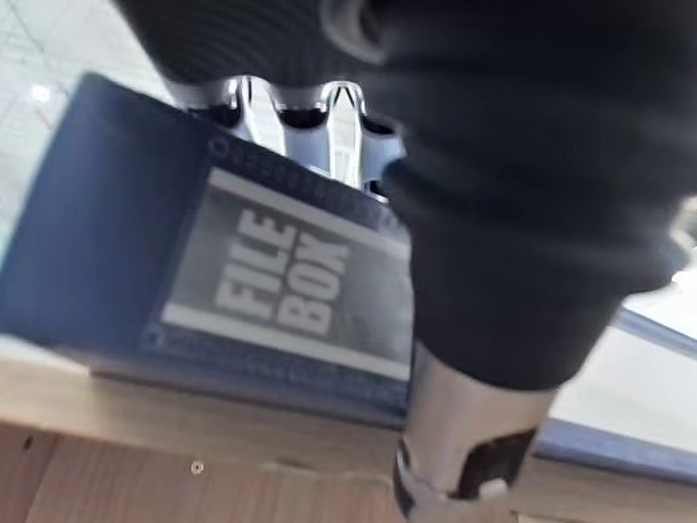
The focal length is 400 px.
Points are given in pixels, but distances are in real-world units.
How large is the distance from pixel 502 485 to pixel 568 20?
0.075 meters

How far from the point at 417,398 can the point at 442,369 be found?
11 millimetres

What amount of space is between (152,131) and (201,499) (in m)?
0.308

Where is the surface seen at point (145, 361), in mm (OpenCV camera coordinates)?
(-31, 15, 63)

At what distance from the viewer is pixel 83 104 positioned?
0.226ft

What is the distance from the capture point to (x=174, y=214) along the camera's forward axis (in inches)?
2.61

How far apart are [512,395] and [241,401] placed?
55mm

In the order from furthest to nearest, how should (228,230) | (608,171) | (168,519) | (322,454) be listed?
(168,519) > (322,454) > (228,230) > (608,171)

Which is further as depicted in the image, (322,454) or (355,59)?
(322,454)

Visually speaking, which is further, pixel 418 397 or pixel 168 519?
pixel 168 519

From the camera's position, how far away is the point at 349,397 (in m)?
0.075

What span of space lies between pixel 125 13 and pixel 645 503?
0.157 m

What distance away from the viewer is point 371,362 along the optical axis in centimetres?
7.8

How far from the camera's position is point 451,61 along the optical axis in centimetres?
4.5

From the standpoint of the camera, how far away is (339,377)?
74 mm

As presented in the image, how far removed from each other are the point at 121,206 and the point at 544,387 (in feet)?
0.234

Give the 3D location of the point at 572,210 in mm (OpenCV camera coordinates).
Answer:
(26, -6, 46)

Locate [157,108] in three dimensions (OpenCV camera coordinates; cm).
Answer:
(-3.4, -2.7, 7.6)

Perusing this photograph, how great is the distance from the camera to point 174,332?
0.210 feet

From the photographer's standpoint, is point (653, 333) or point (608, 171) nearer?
point (608, 171)

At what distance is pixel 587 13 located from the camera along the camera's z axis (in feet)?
0.127

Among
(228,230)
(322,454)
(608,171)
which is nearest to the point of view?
(608,171)

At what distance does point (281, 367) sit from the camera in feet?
0.227
